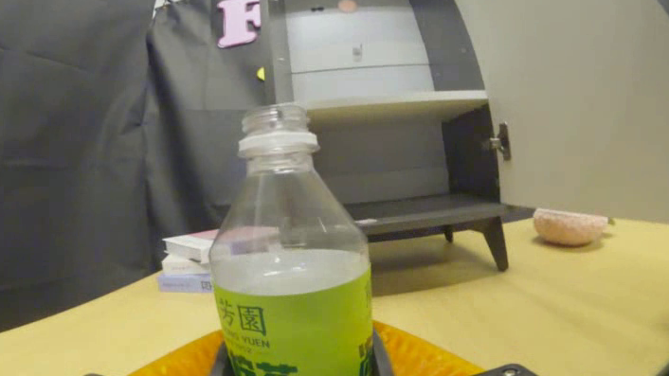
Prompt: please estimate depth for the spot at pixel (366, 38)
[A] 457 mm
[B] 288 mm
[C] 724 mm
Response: [C] 724 mm

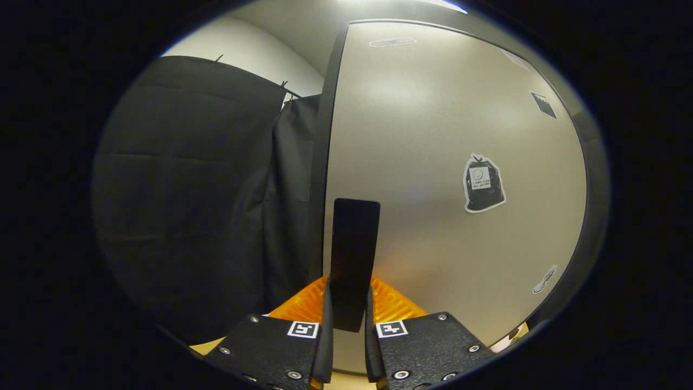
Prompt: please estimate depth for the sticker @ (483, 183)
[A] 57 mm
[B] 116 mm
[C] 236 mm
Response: [B] 116 mm

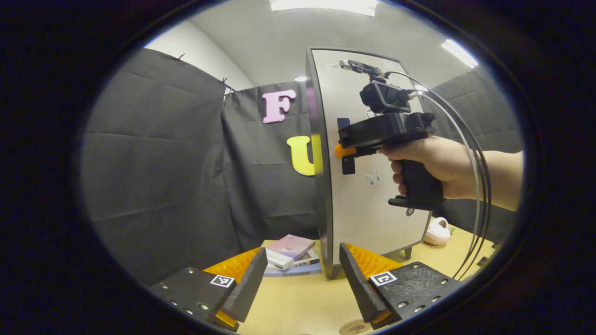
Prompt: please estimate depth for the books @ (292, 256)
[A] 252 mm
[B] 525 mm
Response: [B] 525 mm

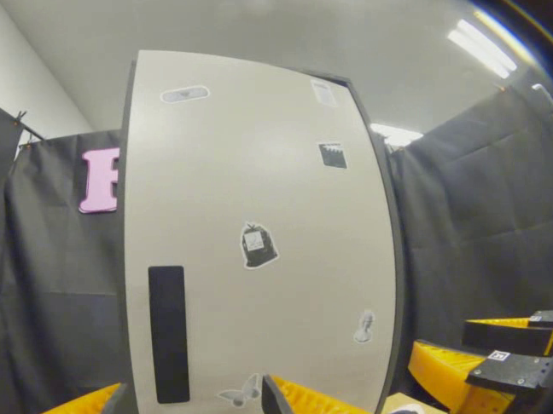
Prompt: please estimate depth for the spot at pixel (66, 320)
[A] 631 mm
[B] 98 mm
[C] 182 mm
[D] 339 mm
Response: [A] 631 mm

